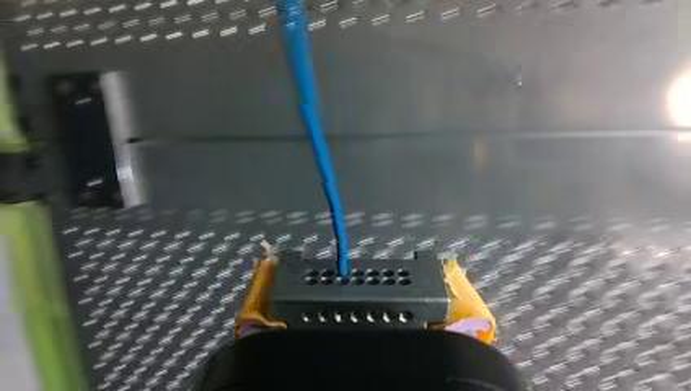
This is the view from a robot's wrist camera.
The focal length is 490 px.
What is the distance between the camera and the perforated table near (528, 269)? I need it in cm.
30.6

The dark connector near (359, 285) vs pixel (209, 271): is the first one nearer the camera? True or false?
True.

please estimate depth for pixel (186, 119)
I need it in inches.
13.3

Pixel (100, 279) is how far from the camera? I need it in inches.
15.5

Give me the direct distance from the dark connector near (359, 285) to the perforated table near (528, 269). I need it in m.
0.224

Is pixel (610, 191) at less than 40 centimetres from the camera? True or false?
True.

